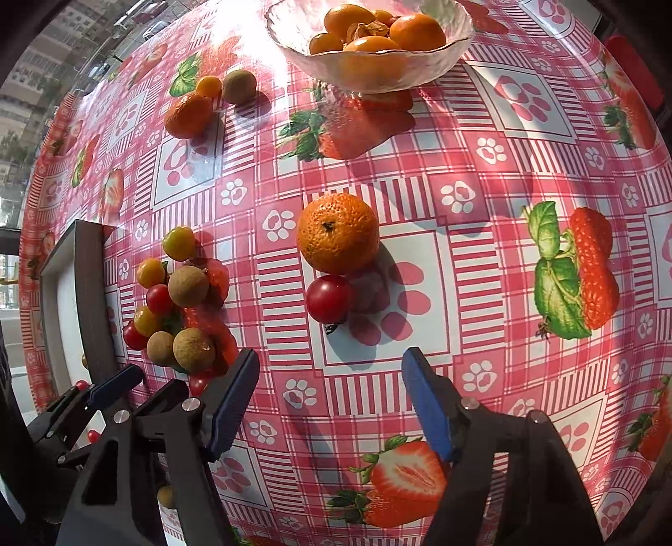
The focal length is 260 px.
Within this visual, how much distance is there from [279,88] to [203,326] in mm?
168

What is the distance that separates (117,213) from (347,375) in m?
0.244

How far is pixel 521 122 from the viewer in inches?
4.04

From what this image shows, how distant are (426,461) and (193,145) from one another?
261mm

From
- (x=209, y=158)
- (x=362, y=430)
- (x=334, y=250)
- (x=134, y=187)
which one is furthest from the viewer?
(x=134, y=187)

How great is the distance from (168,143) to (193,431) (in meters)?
0.213

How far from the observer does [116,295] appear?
0.570 feet

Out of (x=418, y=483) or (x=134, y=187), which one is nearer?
(x=418, y=483)

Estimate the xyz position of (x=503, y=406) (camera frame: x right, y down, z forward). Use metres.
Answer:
(0.094, 0.065, 0.106)

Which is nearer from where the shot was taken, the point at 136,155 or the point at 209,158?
the point at 209,158

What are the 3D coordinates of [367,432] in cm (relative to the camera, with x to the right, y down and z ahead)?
(2.1, 7.9, 12.4)

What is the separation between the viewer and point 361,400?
0.125m

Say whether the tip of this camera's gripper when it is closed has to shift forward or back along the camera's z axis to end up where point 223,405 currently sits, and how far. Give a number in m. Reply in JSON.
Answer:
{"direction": "back", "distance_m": 0.055}

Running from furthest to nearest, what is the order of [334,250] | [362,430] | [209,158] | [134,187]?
1. [134,187]
2. [209,158]
3. [362,430]
4. [334,250]

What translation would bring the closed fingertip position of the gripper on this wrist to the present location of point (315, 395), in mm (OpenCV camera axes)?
(-9, 22, 1)

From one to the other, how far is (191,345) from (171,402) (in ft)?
0.137

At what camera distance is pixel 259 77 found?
142 mm

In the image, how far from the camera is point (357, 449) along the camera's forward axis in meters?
0.125

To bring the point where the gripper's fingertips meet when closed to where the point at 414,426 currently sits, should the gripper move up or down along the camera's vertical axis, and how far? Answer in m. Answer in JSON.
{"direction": "down", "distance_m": 0.038}

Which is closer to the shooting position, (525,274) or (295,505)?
(525,274)

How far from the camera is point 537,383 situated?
0.102 m

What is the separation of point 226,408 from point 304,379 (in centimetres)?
6.1

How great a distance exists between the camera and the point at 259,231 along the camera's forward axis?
0.138m

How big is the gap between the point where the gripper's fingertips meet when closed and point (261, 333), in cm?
4.1

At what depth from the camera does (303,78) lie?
135mm

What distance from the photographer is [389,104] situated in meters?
0.122

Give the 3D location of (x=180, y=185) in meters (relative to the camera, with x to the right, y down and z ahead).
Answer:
(-0.109, -0.074, 0.155)
